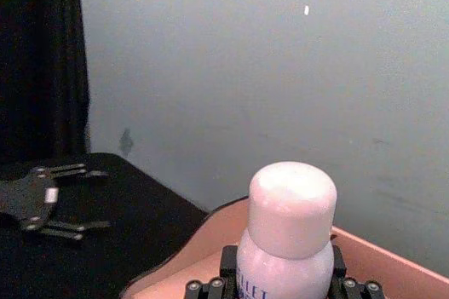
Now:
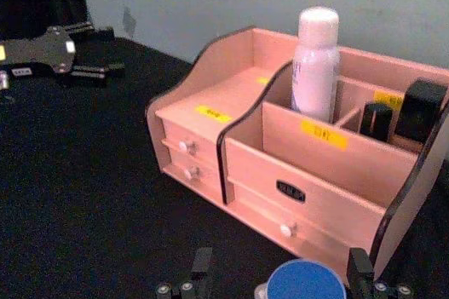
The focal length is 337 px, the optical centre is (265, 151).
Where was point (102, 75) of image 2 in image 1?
[79, 235]
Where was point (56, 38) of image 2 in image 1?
[38, 184]
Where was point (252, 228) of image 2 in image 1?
out of view
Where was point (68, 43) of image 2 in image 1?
[50, 191]
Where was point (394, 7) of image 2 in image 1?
[416, 198]
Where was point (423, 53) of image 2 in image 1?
[448, 252]
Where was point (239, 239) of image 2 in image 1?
out of view
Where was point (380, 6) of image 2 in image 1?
[400, 193]
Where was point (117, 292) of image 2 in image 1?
out of view
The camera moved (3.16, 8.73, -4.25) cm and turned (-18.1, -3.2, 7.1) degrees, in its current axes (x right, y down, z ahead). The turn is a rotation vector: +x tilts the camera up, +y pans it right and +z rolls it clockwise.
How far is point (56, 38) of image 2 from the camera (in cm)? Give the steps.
Same point in image 1: (38, 184)
Lens distortion: small
Without the rotation = (38, 184) rotated by (18.1, 3.2, -7.1) degrees = (62, 104)
Shift in y = 104 - 38 = 66 px
Pixels from centre = 104 - 151 = -47 px
Depth = (focal length * move down - pixels from centre * move ahead) / shift = (337 * 8.73 - (-47) * (-4.25)) / 66 = (2942.01 - 199.75) / 66 = 2742.26 / 66 = 41.5 cm
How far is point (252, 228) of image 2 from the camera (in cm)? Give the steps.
Same point in image 1: out of view, so can't triangulate
Estimated depth ≈ 34.4 cm
